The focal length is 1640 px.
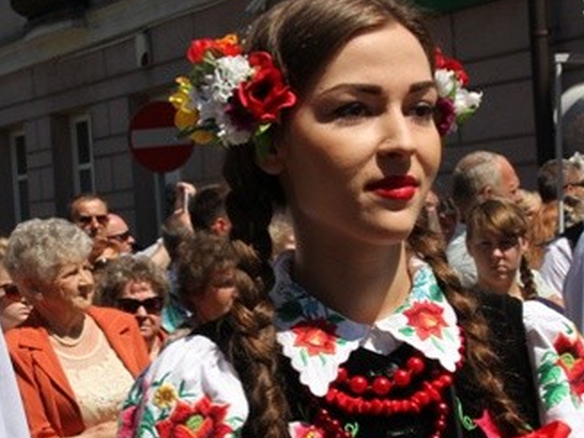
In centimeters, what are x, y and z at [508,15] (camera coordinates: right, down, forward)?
(152, -143, 1171)

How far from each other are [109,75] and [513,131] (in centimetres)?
724

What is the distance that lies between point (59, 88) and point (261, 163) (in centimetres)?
1702

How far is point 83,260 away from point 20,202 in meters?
16.4

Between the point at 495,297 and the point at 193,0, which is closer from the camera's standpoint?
the point at 495,297

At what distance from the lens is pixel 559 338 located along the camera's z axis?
252 centimetres

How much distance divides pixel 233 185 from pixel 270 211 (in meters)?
0.07

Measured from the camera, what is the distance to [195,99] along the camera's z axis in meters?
2.64

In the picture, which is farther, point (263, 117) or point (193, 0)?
point (193, 0)

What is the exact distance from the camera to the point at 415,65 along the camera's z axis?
2.49 meters

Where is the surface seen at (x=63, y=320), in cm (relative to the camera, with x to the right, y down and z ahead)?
(-73, 32, 520)

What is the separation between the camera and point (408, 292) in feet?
8.51

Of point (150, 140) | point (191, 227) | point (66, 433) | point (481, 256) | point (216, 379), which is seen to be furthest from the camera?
point (150, 140)

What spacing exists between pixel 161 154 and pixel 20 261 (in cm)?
661

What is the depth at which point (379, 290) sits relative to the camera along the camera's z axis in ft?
8.40

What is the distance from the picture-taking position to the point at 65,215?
64.3 ft

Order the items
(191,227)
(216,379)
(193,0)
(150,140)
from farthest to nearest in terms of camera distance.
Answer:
(193,0) → (150,140) → (191,227) → (216,379)

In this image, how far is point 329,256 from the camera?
255cm

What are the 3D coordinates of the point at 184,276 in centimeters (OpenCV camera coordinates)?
(-35, 19, 543)

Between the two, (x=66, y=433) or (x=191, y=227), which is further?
(x=191, y=227)

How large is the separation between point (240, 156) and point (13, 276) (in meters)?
2.76

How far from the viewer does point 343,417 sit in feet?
7.98

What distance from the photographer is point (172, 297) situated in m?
6.34
